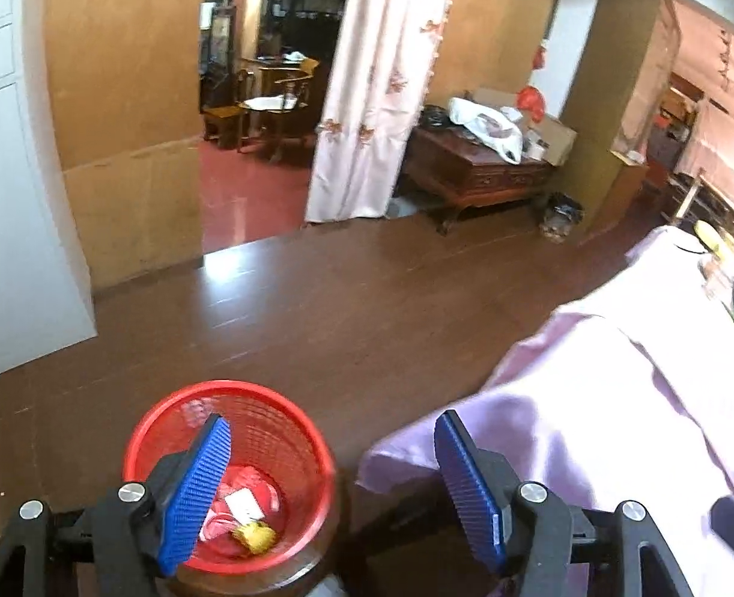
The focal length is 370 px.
Need depth of point (x=600, y=460) from the camera. Tell me briefly.
Answer:
It's about 18.8 cm away.
Depth estimate for point (x=545, y=264), please. Tell me briefly.
Answer:
It's about 187.8 cm away.
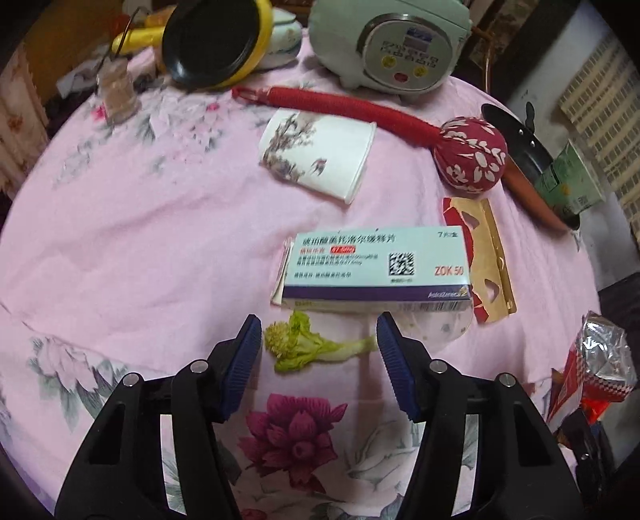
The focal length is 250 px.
Need depth of point (x=415, y=291) from the camera. Tell me briefly.
Answer:
It's about 11.2 cm away.
Depth estimate for point (x=383, y=111), please. Tell me briefly.
Answer:
It's about 20.3 cm away.
